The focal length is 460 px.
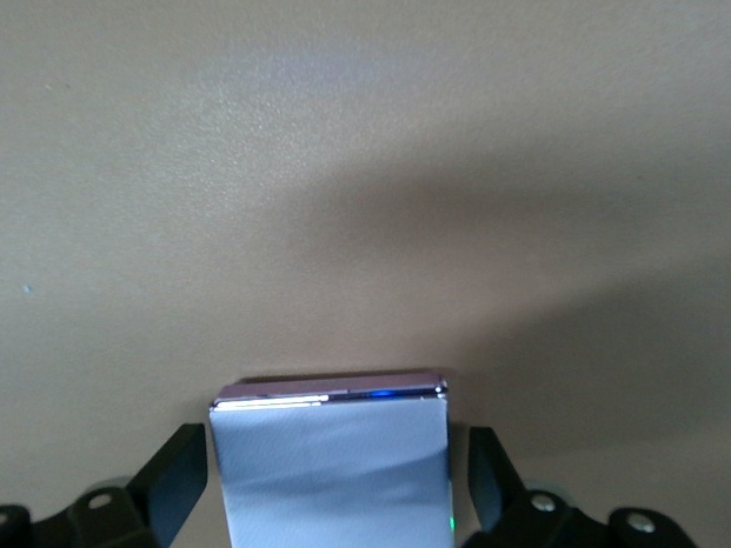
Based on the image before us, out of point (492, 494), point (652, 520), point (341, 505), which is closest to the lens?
point (652, 520)

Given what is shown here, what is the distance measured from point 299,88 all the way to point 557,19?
0.07m

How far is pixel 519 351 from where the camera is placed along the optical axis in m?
0.14

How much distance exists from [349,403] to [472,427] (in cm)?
4.0

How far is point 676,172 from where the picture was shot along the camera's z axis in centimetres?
12.8

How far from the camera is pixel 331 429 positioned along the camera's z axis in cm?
14.0

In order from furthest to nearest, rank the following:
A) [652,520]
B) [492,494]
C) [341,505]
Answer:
[341,505] → [492,494] → [652,520]

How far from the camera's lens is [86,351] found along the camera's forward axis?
15.9 cm

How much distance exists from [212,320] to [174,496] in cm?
5.3

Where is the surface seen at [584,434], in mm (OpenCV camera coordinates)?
(72, 53, 147)

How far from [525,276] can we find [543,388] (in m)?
0.04

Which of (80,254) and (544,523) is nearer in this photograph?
(544,523)

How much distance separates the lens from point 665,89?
0.408 feet

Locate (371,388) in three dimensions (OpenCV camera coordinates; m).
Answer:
(0.002, 0.036, 0.142)

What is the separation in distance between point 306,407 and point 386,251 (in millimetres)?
54

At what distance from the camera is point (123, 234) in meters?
0.15

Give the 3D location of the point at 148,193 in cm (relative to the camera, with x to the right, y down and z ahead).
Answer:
(-6.9, -2.6, 14.5)

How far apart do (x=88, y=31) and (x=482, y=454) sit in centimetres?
17.1

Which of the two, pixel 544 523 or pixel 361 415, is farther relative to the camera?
pixel 361 415

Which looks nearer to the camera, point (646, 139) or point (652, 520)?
point (652, 520)

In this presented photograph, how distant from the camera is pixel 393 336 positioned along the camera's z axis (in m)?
0.15

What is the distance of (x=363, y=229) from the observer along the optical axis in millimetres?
141

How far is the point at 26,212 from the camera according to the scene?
0.493 feet
